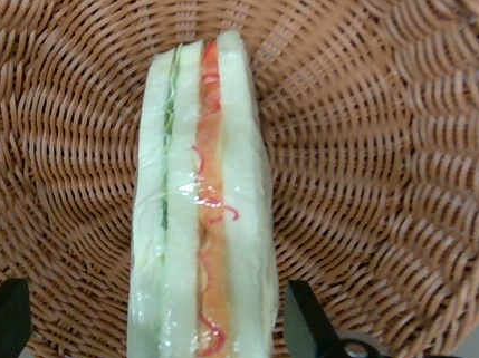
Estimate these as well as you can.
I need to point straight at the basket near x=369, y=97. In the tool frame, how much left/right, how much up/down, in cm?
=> The alignment correction needed for the basket near x=369, y=97 in the tool frame is 10.0 cm to the right and 6.8 cm up.
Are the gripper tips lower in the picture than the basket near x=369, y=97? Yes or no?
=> Yes.
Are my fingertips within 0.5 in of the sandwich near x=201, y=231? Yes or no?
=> No
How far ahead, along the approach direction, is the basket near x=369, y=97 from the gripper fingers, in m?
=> I'd say 0.063 m.
